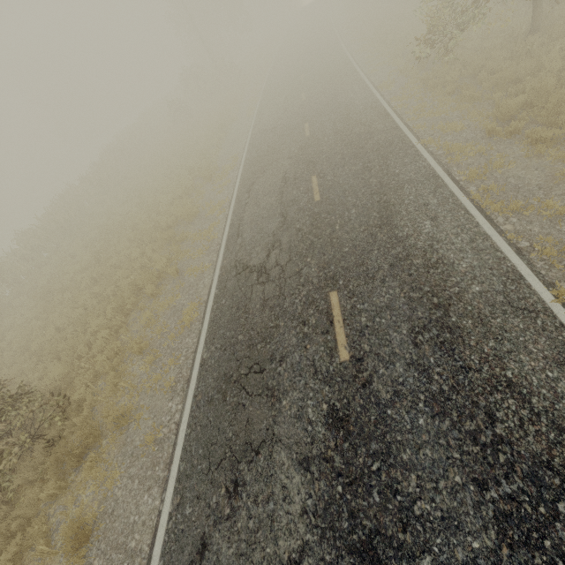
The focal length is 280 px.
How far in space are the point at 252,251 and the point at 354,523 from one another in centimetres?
708

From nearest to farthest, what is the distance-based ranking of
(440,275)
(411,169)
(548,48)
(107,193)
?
1. (440,275)
2. (411,169)
3. (548,48)
4. (107,193)

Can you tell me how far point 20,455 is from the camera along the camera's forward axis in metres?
7.10

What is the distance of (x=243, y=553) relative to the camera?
4.15 meters

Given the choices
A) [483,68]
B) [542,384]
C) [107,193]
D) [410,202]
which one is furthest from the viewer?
[107,193]

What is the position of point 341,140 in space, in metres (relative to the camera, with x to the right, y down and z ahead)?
(2.45, -5.91, 11.78)

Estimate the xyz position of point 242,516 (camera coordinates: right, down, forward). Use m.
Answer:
(-0.64, 3.69, 4.47)

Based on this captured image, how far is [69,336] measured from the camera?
1024 cm

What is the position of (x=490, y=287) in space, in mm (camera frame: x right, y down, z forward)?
(3956, 92, 5375)

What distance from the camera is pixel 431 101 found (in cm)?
1162

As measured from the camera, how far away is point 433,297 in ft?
18.5

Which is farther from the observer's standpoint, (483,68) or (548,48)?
(483,68)

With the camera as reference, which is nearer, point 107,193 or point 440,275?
point 440,275

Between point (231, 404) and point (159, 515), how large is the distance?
2.16m

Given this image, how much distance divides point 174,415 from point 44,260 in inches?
613

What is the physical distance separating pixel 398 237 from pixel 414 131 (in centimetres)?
591

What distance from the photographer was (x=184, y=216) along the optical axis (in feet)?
40.9

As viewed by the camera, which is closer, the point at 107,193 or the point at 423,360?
the point at 423,360

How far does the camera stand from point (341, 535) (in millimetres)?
3846

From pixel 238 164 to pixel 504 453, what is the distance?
50.2ft

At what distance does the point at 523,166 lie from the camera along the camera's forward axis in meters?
7.33
